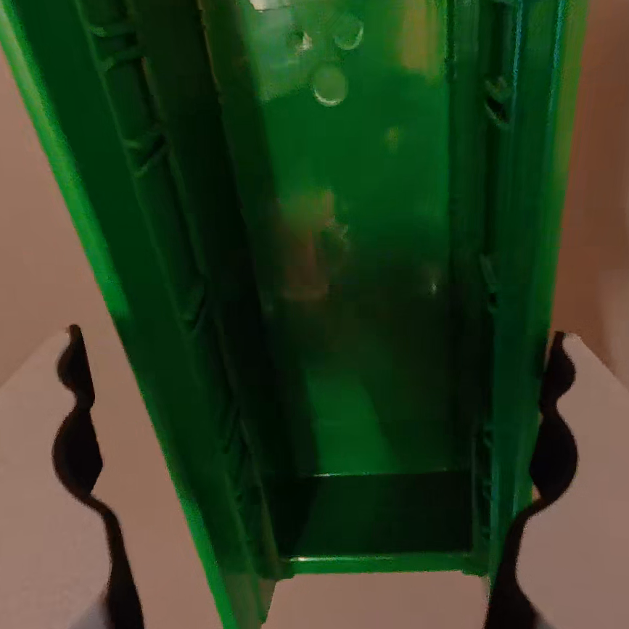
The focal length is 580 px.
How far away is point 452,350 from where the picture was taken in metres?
0.21

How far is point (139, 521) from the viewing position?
0.36 m

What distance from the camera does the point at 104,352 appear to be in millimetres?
300

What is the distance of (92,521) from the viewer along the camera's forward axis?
76 mm

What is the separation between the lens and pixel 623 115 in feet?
0.75

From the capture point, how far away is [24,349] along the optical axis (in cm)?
30.3

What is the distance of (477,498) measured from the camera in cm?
20.0
